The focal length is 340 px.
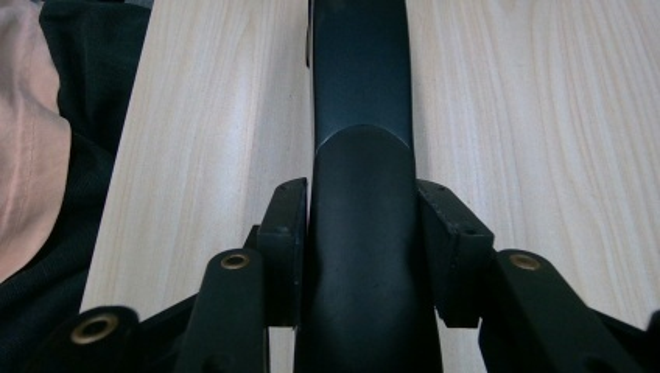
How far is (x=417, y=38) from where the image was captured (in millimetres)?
217

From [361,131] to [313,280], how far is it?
0.045 m

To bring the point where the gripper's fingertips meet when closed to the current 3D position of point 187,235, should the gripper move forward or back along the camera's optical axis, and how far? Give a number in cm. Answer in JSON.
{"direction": "forward", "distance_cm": 6.9}

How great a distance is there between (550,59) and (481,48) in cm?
4.3

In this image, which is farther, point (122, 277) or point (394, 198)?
point (122, 277)

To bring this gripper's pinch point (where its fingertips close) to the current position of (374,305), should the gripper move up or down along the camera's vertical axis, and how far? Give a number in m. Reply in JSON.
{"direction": "down", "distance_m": 0.021}

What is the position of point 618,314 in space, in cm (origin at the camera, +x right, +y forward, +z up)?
(14.4, 16.7, -6.4)

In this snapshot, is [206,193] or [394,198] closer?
[394,198]

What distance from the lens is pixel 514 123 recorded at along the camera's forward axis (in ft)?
0.652

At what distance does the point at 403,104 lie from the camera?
107 millimetres

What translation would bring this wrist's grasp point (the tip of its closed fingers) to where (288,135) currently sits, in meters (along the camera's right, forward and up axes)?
(-0.033, 0.085, 0.036)

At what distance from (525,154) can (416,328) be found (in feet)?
0.514

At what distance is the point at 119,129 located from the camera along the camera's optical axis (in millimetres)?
227

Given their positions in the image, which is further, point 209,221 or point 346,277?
point 209,221

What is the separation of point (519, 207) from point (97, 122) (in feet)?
0.886

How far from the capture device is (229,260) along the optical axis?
0.234ft

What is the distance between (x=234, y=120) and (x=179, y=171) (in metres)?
0.043

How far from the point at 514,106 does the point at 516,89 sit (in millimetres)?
12

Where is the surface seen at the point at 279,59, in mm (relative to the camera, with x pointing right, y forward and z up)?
(-32, 214, 80)

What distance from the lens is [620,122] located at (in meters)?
0.198

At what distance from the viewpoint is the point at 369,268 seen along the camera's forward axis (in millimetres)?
81

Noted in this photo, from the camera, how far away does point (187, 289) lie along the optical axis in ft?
0.567

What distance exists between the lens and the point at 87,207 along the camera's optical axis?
21.3 cm

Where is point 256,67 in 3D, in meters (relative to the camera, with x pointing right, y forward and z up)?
(-0.046, 0.212, 0.075)

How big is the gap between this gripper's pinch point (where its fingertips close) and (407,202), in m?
0.025
